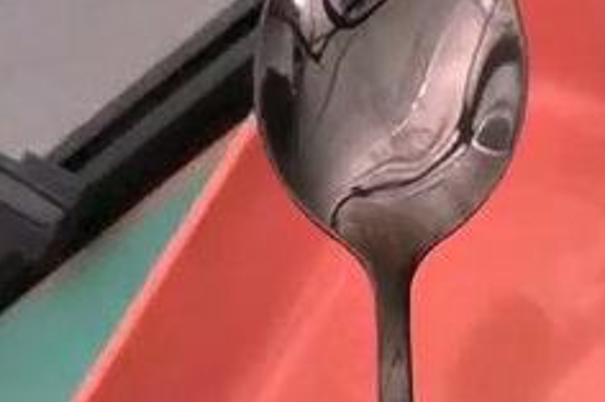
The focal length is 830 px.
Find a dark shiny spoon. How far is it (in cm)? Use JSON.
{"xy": [390, 49], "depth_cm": 11.5}
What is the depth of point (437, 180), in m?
0.12
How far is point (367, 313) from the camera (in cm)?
21.0
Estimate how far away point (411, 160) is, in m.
0.12
